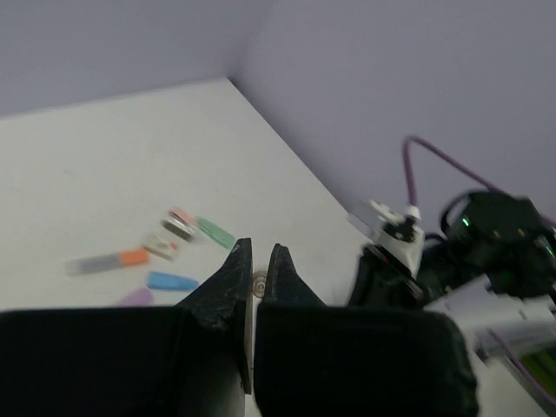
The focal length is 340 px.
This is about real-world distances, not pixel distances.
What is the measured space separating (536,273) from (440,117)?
0.471 meters

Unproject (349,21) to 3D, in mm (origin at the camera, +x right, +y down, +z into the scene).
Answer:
(158, -420, 748)

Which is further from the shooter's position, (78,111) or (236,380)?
(78,111)

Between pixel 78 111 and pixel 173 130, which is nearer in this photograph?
pixel 78 111

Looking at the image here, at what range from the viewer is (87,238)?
1.777 feet

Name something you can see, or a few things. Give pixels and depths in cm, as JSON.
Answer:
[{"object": "green marker", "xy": [215, 233], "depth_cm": 65.6}]

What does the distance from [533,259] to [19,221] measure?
66.7 cm

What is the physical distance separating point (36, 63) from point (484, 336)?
110.2 cm

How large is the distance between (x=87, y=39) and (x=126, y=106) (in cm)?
15.7

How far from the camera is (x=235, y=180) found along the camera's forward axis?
76.7 centimetres

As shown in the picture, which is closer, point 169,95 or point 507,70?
point 507,70

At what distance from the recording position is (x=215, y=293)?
88 millimetres

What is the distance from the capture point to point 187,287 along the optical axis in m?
0.571

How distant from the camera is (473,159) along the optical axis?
2.353 feet

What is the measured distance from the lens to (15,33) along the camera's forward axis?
0.499 meters

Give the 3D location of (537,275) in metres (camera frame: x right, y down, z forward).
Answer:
(0.260, 0.064, 0.338)

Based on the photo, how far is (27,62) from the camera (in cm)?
54.8

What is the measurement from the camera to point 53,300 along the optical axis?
1.557 feet
